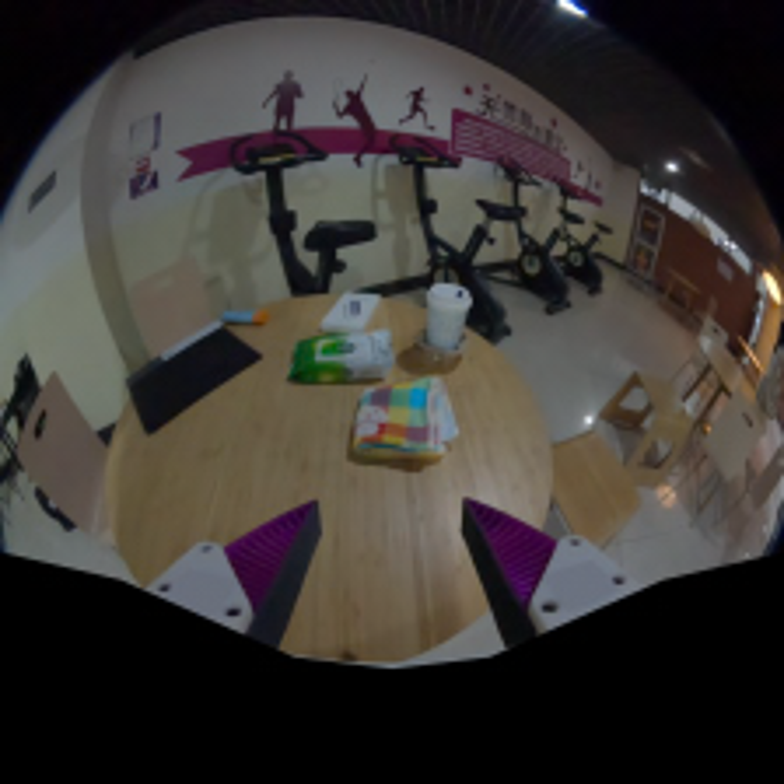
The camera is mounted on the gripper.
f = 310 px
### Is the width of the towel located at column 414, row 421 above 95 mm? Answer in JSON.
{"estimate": true}

